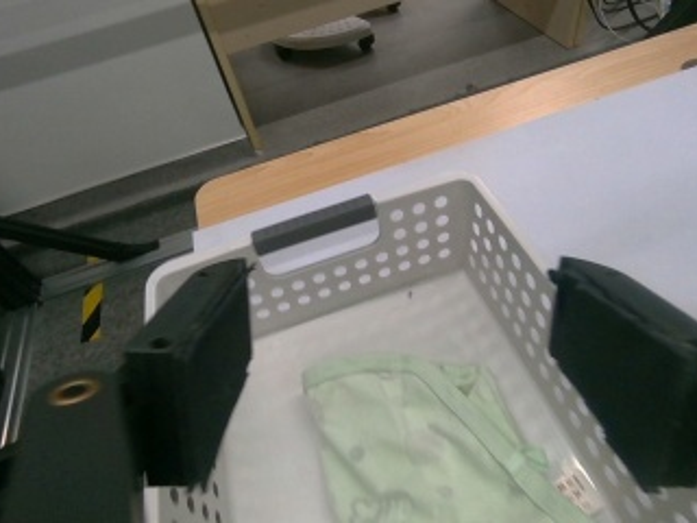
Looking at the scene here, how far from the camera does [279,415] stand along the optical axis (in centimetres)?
29.6

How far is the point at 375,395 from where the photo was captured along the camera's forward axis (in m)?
0.27

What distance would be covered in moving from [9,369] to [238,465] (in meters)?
1.14

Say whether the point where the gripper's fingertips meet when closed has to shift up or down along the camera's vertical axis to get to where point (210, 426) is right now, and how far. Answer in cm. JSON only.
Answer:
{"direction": "down", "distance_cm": 1.9}

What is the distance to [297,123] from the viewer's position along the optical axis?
1590 mm

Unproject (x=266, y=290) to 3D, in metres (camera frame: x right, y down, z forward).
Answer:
(-0.053, 0.019, 0.310)

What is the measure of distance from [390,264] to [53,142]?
1307 millimetres

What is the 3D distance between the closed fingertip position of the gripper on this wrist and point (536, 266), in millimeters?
152

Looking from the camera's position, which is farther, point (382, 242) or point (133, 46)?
point (133, 46)

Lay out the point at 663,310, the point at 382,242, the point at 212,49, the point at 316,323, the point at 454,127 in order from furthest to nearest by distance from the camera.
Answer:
the point at 212,49, the point at 454,127, the point at 316,323, the point at 382,242, the point at 663,310

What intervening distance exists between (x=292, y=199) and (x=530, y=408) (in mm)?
285

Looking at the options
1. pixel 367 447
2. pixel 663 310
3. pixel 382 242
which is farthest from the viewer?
pixel 382 242

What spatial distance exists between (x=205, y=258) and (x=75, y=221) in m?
1.33

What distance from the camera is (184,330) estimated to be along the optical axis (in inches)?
2.86

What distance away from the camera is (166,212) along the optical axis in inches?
54.94

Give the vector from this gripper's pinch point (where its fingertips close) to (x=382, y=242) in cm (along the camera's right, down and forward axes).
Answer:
(1.2, -2.0, 19.6)

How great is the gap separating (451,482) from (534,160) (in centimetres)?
28.6

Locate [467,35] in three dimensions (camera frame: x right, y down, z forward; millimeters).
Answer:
(450, -855, 1782)

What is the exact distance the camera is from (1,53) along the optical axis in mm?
1105

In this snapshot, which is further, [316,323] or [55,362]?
[55,362]

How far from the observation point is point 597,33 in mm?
1653

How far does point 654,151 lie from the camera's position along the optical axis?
392 millimetres

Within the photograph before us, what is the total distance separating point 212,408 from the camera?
78 mm

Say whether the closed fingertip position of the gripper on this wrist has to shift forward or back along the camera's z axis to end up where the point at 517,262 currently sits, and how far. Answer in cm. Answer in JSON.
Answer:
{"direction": "forward", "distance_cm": 14.6}

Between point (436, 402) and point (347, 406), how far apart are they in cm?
5.0

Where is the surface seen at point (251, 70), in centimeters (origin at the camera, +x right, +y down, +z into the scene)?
(-38.5, -75.8, 187.8)

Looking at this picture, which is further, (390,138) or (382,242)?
(390,138)
